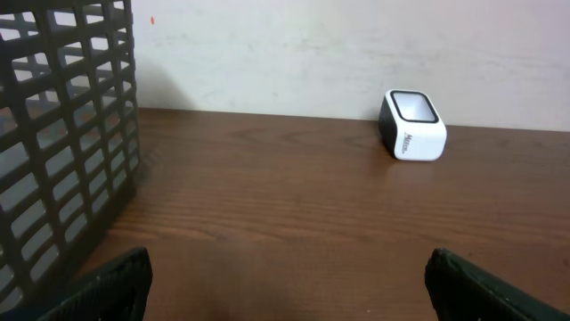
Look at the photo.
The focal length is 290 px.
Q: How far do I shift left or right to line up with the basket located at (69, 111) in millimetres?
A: Left by 159 mm
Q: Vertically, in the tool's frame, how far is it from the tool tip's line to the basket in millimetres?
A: Up by 12 mm
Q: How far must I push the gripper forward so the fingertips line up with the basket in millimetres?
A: 134 mm
